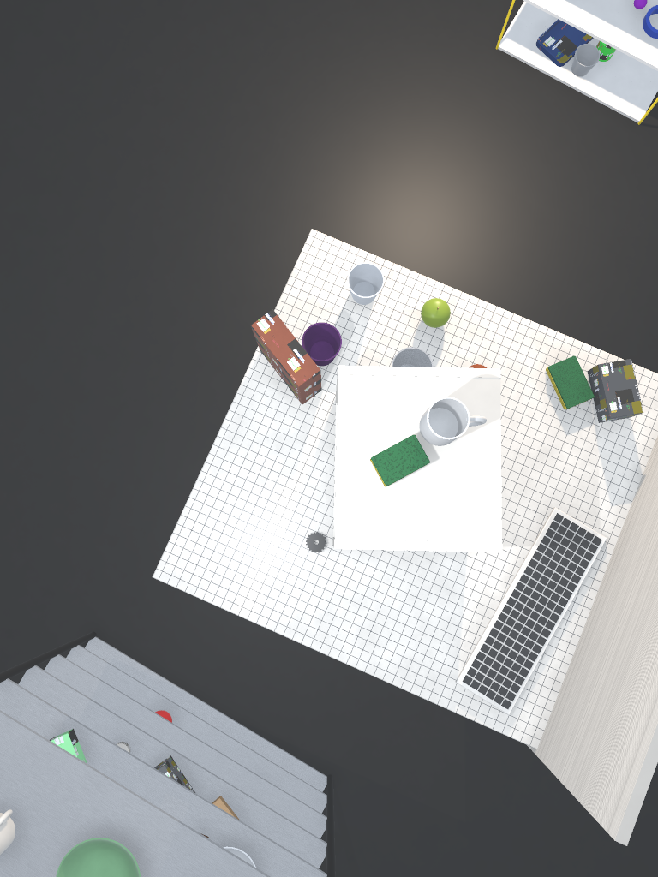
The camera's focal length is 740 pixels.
Measured from the camera, the sponge at (570,383) is 1.6 meters away.
The depth of the spot at (319,342) is 1.7 meters.
The distance between the lens and the keyboard at (531,611) is 1.6 meters.
The distance from the camera to the box at (615,390) is 1.6 meters.
